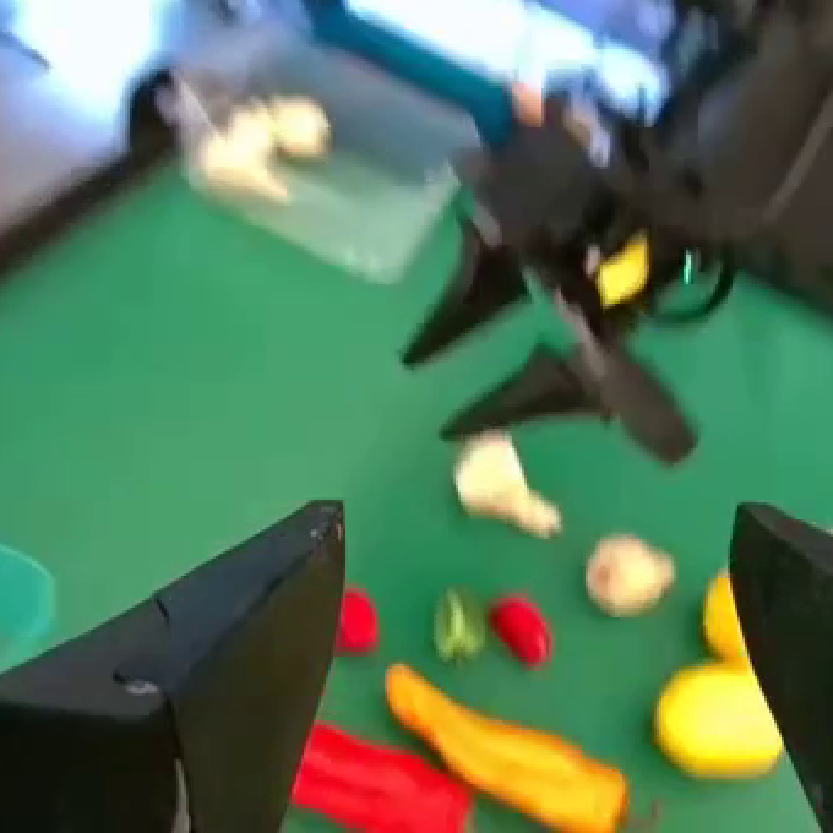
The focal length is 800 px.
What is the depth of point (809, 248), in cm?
27.9
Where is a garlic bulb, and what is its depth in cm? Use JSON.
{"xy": [498, 498], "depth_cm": 46.9}
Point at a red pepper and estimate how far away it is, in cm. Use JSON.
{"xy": [520, 625], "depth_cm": 41.9}
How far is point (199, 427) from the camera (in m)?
0.46
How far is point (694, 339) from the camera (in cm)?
67.0
